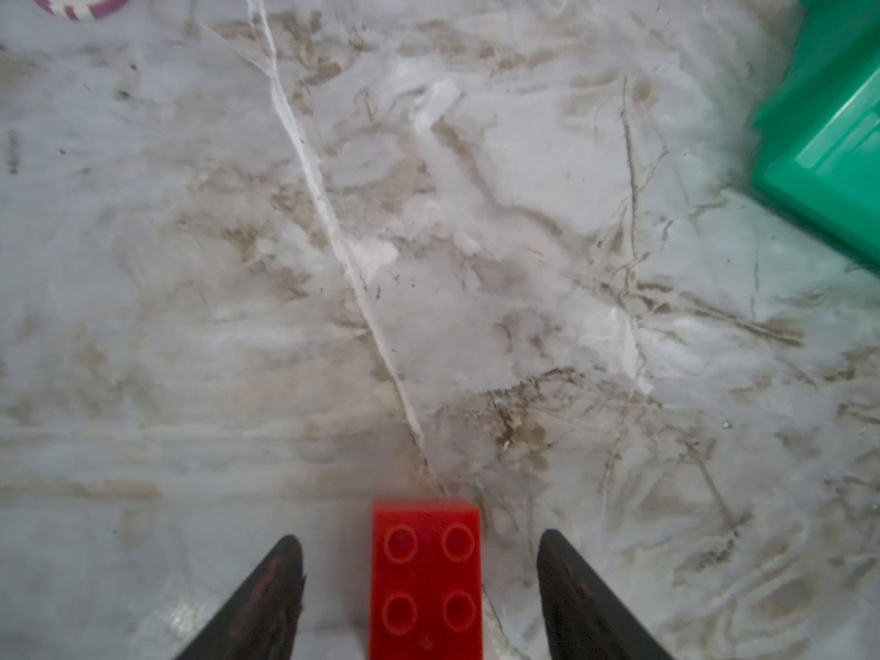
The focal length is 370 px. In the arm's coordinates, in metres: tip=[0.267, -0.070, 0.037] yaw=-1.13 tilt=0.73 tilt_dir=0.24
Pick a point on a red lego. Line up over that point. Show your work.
Red lego: at (427, 532)
Going straight down, the gripper lands at: (414, 542)
Gap right in the picture ≈ 0.004 m
Gap up in the picture ≈ 0.003 m
Picture right, in the arm's axes = (cos(yaw), sin(yaw)) = (cos(-1.13), sin(-1.13)) = (0.427, -0.904)
Picture up, in the arm's axes = (-sin(yaw), cos(yaw)) = (0.904, 0.427)
Move = gap right × picture right + gap up × picture up = 0.004 × (0.427, -0.904) + 0.003 × (0.904, 0.427) = (0.004, -0.002) m
Goal = tip + move = (0.267, -0.070) + (0.004, -0.002) = (0.271, -0.072) m
Distance to move = √(0.004² + (-0.002)²) = 0.004 m
Lined up before the move (within 0.02 m)? 0.004 < 0.02, so yes
